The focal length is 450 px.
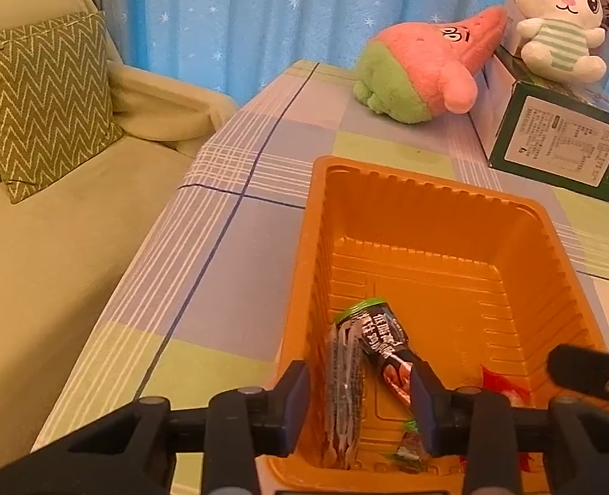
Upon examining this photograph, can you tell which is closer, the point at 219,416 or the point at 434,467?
the point at 219,416

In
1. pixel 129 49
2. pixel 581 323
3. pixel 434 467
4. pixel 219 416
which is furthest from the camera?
pixel 129 49

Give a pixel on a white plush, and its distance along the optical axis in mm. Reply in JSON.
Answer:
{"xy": [557, 27], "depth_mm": 445}

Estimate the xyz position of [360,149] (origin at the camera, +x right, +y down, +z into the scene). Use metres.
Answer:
(0.064, -0.117, 0.522)

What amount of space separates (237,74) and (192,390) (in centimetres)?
103.2

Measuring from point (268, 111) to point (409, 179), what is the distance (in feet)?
0.889

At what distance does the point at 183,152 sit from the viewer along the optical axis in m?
1.117

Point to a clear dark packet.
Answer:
[344,393]

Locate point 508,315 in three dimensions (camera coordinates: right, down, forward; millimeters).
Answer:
(171, 58, 349)

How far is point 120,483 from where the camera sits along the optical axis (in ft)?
0.201

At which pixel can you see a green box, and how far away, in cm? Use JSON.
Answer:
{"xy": [560, 147], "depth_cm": 50.0}

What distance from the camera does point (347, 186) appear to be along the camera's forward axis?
372mm

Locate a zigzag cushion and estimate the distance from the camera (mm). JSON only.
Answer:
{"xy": [32, 99], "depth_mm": 846}

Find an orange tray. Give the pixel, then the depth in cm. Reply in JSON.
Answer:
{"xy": [314, 267], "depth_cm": 27.3}

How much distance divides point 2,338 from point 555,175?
2.956 feet

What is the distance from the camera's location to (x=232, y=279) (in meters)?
0.345

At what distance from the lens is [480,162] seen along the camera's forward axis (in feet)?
1.793

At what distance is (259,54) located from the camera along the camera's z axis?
1.057 m

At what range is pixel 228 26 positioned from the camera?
1.066 m

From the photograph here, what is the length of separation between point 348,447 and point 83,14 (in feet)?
3.958

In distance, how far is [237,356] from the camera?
0.294 m

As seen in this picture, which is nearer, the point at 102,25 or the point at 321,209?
the point at 321,209
